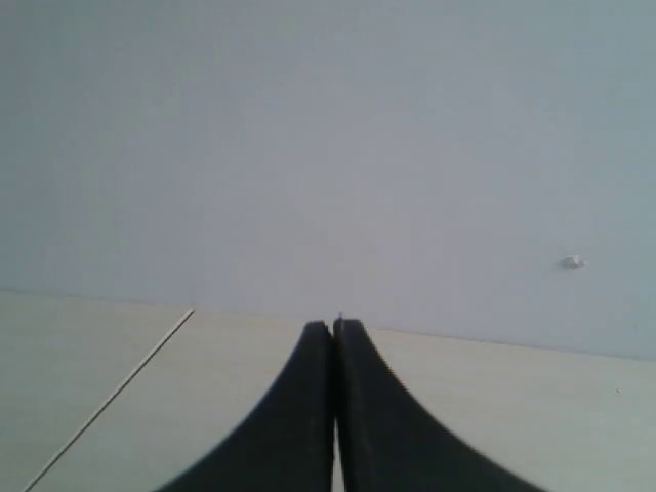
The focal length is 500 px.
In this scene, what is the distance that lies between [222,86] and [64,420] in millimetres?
419

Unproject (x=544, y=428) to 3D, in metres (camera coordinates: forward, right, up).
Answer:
(0.532, 0.228, -0.215)

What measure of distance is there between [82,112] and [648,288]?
2.464ft

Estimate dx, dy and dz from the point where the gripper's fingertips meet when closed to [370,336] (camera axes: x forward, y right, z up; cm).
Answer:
(59.0, 6.1, -12.8)

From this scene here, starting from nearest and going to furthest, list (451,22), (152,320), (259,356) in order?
(451,22), (259,356), (152,320)

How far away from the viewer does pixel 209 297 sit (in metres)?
0.770

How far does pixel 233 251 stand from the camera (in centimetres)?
72.5

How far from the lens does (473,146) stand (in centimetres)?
58.5

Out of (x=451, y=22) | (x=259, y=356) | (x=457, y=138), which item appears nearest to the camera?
(x=451, y=22)

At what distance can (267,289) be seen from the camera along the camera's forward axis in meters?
0.739

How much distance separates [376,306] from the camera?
2.317 feet

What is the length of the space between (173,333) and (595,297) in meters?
0.562

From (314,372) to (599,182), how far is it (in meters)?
0.575

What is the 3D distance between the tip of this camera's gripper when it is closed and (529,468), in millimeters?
454

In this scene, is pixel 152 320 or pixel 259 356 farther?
pixel 152 320

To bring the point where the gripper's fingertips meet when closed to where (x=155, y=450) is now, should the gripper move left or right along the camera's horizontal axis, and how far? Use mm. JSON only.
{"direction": "left", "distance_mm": 172}

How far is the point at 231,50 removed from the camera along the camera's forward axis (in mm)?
603

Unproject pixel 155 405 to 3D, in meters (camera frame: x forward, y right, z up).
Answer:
(0.574, -0.193, -0.205)

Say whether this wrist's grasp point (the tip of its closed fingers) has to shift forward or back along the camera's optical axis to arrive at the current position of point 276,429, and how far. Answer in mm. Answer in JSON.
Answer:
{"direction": "back", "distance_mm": 46}

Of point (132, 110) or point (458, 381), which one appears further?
point (132, 110)

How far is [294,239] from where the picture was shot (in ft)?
2.272

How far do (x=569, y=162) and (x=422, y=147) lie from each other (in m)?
0.162

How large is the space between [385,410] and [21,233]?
0.875 m

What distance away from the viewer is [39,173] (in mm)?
745

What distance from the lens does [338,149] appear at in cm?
62.4

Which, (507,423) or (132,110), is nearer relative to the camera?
(507,423)

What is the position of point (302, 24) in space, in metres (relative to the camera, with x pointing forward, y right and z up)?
(0.570, -0.026, 0.224)
